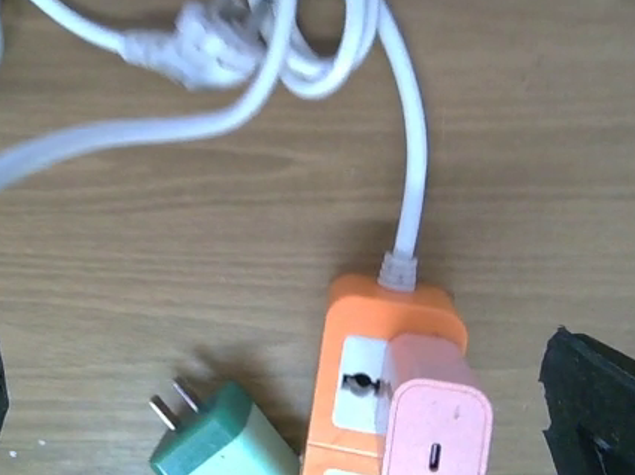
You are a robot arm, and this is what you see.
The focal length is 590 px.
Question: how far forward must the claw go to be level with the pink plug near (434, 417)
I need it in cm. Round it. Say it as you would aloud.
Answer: Four centimetres.

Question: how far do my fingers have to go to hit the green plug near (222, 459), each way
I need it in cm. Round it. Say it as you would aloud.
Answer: Left: two centimetres; down: twelve centimetres; forward: seven centimetres.

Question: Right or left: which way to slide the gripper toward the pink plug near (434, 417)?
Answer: Right.

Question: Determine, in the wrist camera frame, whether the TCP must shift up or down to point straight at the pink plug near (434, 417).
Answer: Down.

